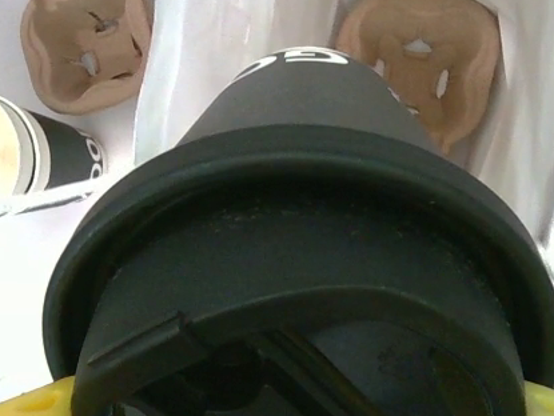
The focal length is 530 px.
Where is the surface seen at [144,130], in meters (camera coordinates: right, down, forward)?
(-0.042, -0.025, 0.170)

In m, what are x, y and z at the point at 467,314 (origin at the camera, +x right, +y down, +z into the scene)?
(0.025, 0.014, 0.068)

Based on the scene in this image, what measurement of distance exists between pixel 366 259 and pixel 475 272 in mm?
22

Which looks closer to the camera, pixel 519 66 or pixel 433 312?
pixel 433 312

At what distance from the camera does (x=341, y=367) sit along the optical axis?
0.238ft

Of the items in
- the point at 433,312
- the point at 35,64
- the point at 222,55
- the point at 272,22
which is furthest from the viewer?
the point at 35,64

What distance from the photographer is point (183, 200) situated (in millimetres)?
78

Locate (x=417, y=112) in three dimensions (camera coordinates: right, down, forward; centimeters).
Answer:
(10.4, -7.0, 38.7)

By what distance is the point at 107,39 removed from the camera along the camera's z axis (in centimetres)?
44.5

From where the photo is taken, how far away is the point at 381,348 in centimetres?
7.1

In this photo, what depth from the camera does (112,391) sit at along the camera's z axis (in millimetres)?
71

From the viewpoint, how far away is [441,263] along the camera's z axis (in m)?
0.071

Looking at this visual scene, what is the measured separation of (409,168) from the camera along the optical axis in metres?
0.071

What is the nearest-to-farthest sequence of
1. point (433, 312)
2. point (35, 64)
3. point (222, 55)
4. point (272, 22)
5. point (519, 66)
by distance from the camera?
point (433, 312) < point (222, 55) < point (272, 22) < point (519, 66) < point (35, 64)

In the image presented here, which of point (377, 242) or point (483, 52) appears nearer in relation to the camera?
point (377, 242)

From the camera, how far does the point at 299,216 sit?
0.072 meters

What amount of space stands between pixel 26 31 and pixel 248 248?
420 millimetres

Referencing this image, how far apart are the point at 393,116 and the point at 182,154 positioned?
0.048 metres

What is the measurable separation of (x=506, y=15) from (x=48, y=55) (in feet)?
1.091

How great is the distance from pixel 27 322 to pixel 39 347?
2.6 cm

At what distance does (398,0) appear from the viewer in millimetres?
349

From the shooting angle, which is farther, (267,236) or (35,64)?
(35,64)

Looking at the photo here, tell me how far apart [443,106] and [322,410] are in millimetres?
339
